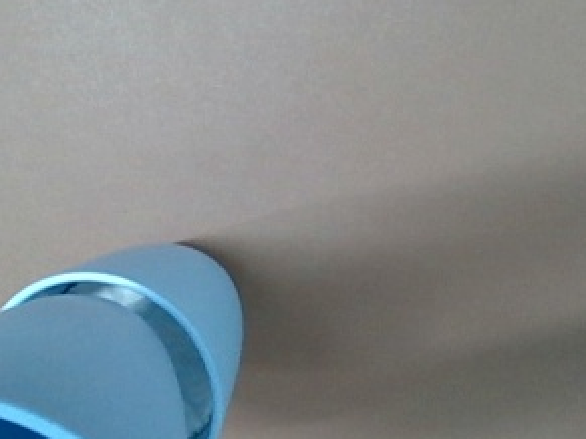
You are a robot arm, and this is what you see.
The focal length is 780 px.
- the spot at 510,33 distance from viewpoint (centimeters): 30.4
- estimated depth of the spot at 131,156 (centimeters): 32.7
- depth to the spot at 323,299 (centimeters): 32.8
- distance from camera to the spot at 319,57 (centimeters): 31.3
